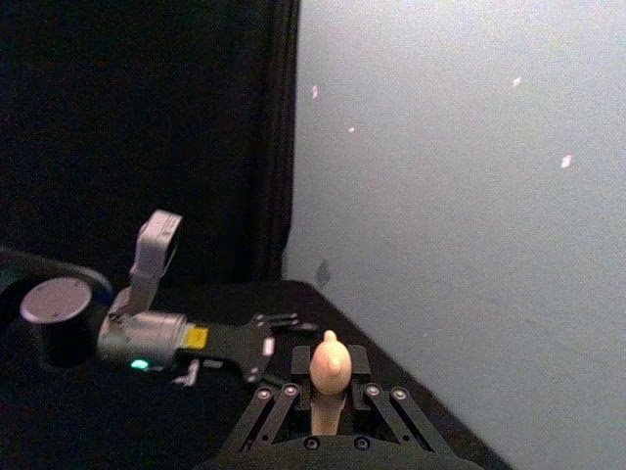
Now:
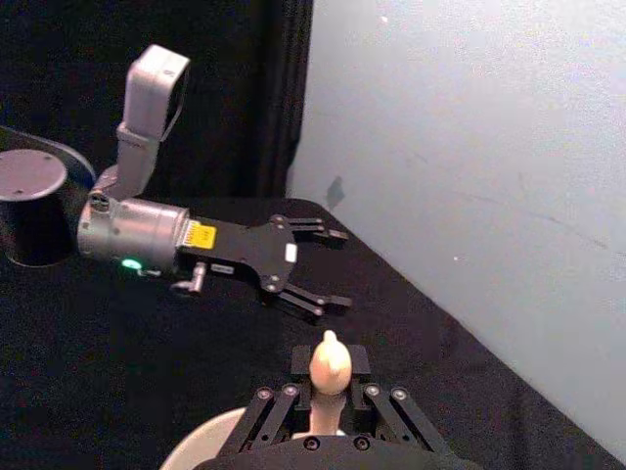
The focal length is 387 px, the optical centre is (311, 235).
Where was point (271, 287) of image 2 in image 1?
[251, 378]
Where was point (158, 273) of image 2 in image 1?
[161, 369]
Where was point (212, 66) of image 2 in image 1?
[211, 169]
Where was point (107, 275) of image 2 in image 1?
[118, 368]
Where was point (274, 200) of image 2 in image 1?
[269, 283]
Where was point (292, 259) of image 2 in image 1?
[270, 352]
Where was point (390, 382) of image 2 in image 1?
hidden
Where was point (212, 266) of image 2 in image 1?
[204, 362]
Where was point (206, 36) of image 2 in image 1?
[205, 146]
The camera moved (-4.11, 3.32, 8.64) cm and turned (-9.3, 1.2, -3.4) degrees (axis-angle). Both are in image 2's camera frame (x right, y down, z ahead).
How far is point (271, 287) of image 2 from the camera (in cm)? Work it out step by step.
Same point in image 1: (251, 378)
Lens distortion: small
Without the rotation = (251, 378) rotated by (9.3, -1.2, 3.4) degrees = (239, 307)
Parallax in x = 239 - 271 = -32 px
Pixels from centre = 239 - 311 = -72 px
Depth = (focal length * move right - pixels from centre * move ahead) / parallax = (387 * (-4.11) - (-72) * 8.64) / (-32) = (-1590.57 - (-622.08)) / (-32) = -968.49 / (-32) = 30.3 cm
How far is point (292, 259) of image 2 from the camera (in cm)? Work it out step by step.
Same point in image 1: (270, 352)
Lens distortion: small
Without the rotation = (270, 352) rotated by (9.3, -1.2, 3.4) degrees = (258, 284)
Parallax in x = 258 - 292 = -34 px
Pixels from centre = 258 - 311 = -53 px
Depth = (focal length * move right - pixels from centre * move ahead) / parallax = (387 * (-4.11) - (-53) * 8.64) / (-34) = (-1590.57 - (-457.92)) / (-34) = -1132.65 / (-34) = 33.3 cm
